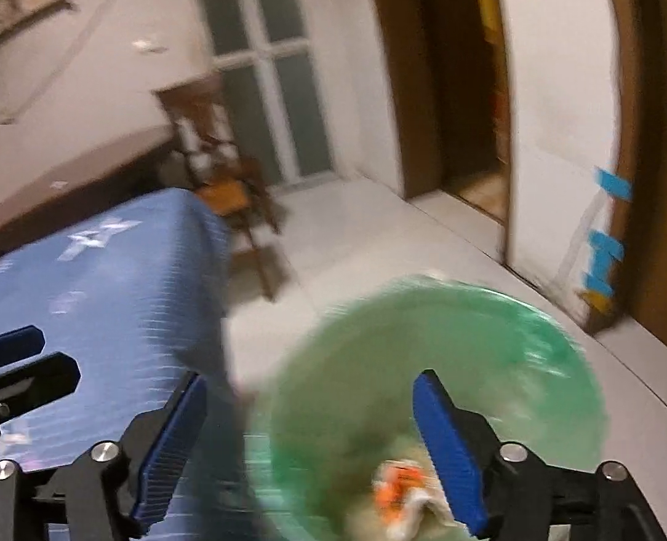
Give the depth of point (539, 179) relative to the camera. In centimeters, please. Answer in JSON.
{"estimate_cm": 112.4}
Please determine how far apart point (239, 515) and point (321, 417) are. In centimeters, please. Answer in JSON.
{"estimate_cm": 10.5}
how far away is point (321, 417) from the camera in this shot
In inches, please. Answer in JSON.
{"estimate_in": 11.5}
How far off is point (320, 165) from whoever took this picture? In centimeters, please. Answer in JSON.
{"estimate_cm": 259.3}
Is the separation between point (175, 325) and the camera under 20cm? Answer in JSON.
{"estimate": false}
